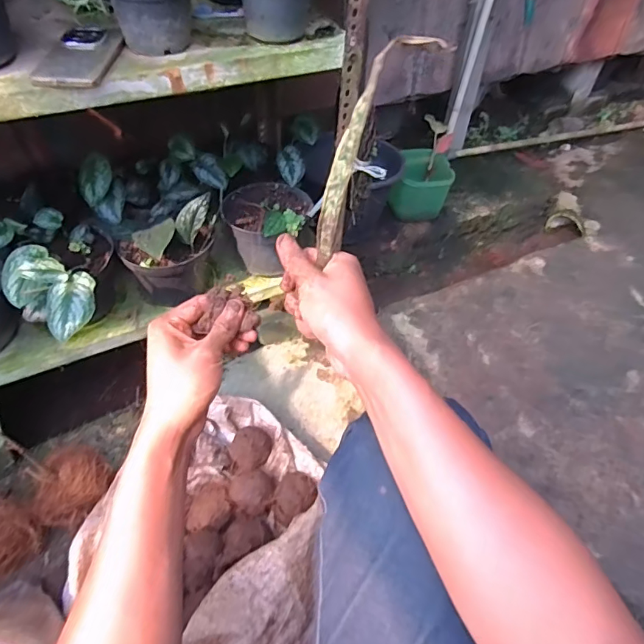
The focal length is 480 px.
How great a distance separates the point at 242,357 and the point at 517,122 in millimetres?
1525

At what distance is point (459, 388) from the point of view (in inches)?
41.16

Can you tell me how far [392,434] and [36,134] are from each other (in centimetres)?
101.2

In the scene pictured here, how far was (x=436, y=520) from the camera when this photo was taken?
0.357 metres

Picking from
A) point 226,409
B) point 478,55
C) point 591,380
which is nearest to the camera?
point 226,409

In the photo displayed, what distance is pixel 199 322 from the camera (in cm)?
45.1

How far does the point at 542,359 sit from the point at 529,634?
89.2cm

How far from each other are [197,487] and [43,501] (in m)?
0.231

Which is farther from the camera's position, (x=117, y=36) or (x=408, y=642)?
(x=117, y=36)

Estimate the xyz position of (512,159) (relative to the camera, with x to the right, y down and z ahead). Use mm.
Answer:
(681, -584, 1703)

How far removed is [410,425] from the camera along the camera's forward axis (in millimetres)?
374

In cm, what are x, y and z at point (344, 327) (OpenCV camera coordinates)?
(1.8, 0.3, 39.1)

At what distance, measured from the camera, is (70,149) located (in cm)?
105.7

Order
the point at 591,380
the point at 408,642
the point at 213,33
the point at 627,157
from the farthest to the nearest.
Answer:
the point at 627,157 > the point at 591,380 > the point at 213,33 > the point at 408,642

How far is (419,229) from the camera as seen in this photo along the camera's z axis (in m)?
1.418

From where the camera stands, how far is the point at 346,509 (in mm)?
424

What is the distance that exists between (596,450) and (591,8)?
1359mm

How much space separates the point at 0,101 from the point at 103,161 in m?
0.320

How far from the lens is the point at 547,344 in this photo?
113.3cm

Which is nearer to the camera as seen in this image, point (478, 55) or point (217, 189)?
point (217, 189)

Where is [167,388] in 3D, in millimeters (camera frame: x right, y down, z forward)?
(-132, 55, 417)

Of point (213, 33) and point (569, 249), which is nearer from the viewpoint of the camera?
point (213, 33)

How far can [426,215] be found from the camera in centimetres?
139.8
